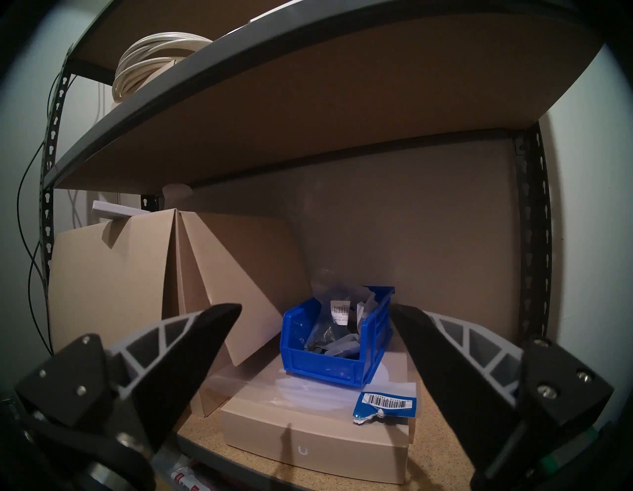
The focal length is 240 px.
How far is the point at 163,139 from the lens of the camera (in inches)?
11.36

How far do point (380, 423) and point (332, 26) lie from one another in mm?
306

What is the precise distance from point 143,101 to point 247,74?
11.4 cm

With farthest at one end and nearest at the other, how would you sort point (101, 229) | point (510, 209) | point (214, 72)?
point (510, 209) > point (101, 229) > point (214, 72)

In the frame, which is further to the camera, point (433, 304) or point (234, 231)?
point (433, 304)

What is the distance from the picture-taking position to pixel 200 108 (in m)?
0.23

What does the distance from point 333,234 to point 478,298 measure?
28.5 cm

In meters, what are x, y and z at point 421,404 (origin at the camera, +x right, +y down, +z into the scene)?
(0.131, 0.196, 0.267)

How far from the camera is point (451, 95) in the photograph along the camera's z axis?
24.3 cm

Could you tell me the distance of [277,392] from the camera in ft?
0.80

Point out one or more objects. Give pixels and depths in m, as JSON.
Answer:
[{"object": "flat tan box", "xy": [318, 443], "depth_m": 0.186}, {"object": "blue bin", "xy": [338, 338], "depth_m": 0.302}, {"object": "barcode sticker", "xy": [385, 405], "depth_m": 0.207}]

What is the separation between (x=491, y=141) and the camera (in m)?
0.36

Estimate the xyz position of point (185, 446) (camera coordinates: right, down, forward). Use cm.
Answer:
(-14.7, 22.9, 22.5)

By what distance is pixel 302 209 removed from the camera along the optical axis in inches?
19.47

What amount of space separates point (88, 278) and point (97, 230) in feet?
0.24

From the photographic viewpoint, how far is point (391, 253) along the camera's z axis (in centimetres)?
44.1

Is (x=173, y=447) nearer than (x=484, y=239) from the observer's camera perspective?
Yes

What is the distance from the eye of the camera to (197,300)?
26.7 centimetres
